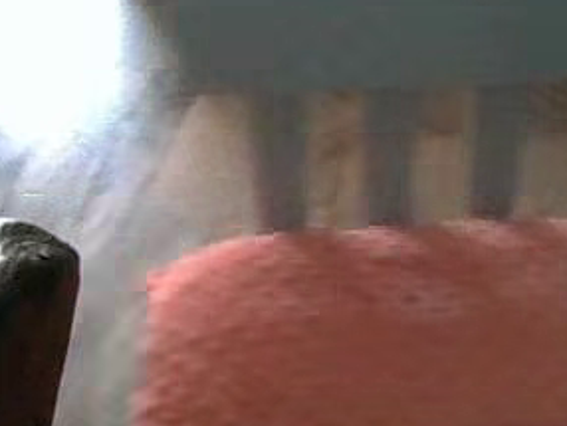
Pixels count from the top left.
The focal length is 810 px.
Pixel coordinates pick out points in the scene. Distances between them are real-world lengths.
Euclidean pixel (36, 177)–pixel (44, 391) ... 125.7cm
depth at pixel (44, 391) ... 9.1cm
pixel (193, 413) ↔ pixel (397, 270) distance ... 18.7cm
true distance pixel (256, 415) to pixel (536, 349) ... 19.9cm
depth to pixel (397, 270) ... 61.3cm
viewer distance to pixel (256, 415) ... 53.5cm
